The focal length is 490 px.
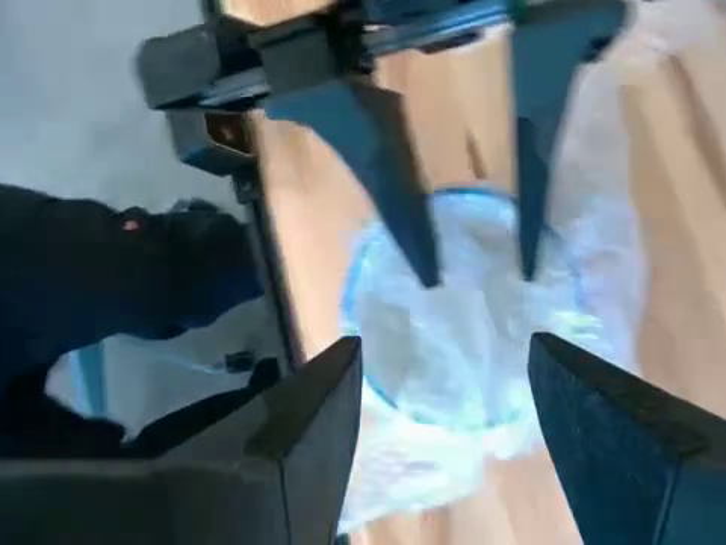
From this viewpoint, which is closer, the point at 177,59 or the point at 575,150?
the point at 177,59

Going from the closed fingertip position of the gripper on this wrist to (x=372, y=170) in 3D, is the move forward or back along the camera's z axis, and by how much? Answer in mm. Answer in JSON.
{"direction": "forward", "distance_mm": 47}

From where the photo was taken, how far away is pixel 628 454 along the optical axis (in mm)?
66

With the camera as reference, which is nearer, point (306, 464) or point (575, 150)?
point (306, 464)

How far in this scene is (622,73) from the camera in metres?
0.24

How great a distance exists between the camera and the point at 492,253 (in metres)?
0.17

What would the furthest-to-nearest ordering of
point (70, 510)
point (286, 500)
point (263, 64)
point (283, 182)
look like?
1. point (283, 182)
2. point (263, 64)
3. point (286, 500)
4. point (70, 510)

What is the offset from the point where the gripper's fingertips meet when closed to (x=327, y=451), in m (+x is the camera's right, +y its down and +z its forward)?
(-0.026, 0.008, -0.033)

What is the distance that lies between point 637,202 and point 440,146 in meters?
0.11

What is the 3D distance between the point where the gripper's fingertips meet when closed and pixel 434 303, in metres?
0.07

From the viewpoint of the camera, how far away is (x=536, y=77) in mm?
131

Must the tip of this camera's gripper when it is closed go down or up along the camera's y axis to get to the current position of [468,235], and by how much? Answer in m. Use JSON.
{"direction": "up", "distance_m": 0.032}

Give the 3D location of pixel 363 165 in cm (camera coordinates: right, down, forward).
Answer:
(0.1, -3.3, 15.4)

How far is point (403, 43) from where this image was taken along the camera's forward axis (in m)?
0.15

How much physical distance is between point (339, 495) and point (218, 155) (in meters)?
0.27

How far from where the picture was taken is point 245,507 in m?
0.05

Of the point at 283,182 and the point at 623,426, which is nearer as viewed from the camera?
the point at 623,426

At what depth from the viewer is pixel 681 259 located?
8.62 inches

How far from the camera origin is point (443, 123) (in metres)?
0.28

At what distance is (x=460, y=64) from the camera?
280 mm

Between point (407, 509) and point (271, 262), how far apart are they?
16.7 cm

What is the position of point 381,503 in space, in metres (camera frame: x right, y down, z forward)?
(0.011, 0.126, 0.267)

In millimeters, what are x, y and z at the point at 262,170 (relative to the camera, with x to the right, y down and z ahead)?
(-65, -67, 330)

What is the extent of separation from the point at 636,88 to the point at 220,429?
0.851 feet

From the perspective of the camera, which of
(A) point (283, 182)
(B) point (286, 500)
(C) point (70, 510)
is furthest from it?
(A) point (283, 182)

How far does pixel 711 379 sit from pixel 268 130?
0.952 feet

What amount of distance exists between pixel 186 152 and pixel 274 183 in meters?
0.05
